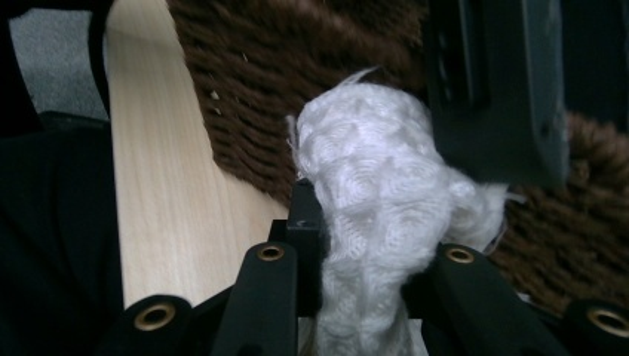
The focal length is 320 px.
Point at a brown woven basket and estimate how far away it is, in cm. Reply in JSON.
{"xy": [273, 49], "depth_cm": 10.4}
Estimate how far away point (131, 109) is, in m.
0.21
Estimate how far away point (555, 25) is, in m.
0.06
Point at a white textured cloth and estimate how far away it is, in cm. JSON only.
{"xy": [402, 203], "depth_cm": 6.4}
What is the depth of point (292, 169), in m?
0.15
